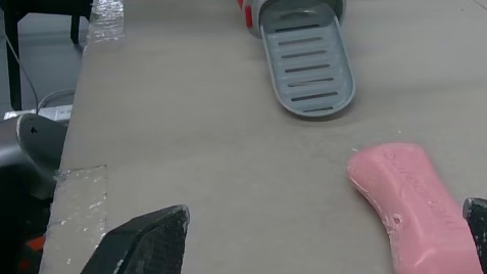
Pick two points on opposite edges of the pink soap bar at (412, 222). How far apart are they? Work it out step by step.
Physical span ≈ 3.5 cm
Endpoints: (388, 234), (454, 202)
Span in the image = √((454 - 388)² + (234 - 202)²) = 73 px
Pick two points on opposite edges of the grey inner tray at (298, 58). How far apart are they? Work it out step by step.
Physical span ≈ 5.5 cm
Endpoints: (269, 66), (344, 47)
Span in the image = √((344 - 269)² + (66 - 47)²) = 77 px
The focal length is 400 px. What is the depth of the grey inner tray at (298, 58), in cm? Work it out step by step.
Depth = focal length · physical span / span in the image = 400 · 5.5 / 77 = 28.6 cm
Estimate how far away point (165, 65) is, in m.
0.30
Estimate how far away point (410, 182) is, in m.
0.20
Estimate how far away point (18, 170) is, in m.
0.38
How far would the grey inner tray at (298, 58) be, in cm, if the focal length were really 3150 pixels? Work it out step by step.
Depth = focal length · physical span / span in the image = 3150 · 5.5 / 77 = 225.0 cm
